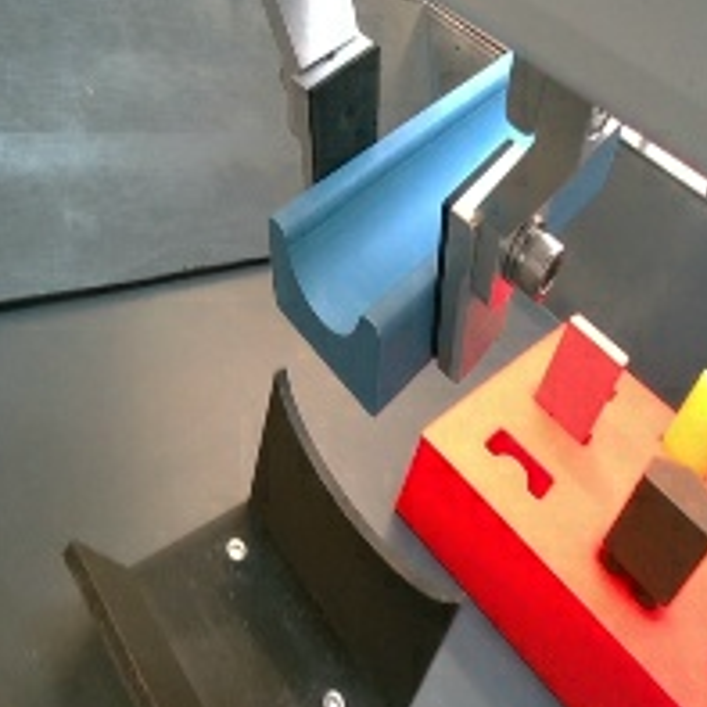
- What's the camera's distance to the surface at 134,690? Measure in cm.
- 19.9 cm
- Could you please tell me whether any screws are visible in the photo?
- Yes, there are.
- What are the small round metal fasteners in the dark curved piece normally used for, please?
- They are normally used to hold parts firmly in place.
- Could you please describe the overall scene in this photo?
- A gripper holds a blue block with a rounded channel along it, above a grey surface. Below it is a dark curved cradle fastened with screws, and to the right is a red and orange box with cut-out shapes and several pieces on top. Grey panels surround the work area.
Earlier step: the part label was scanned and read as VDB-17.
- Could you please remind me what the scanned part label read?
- It read VDB-17.
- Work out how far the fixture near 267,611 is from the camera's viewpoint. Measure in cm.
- 26.8 cm
